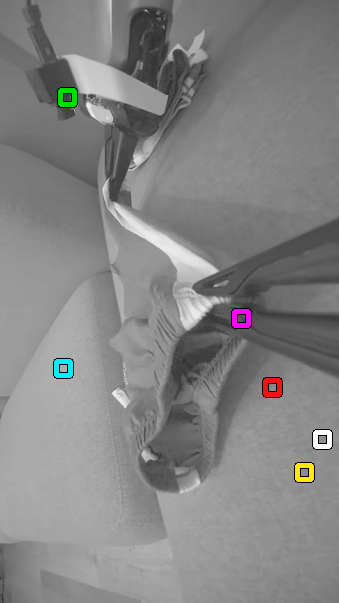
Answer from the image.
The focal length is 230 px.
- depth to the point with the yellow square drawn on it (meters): 0.137
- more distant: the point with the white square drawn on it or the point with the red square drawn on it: point with the red square drawn on it
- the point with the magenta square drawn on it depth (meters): 0.077
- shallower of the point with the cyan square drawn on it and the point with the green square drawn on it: point with the green square drawn on it
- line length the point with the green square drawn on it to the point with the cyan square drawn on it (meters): 0.497
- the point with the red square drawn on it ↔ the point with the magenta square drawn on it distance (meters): 0.109
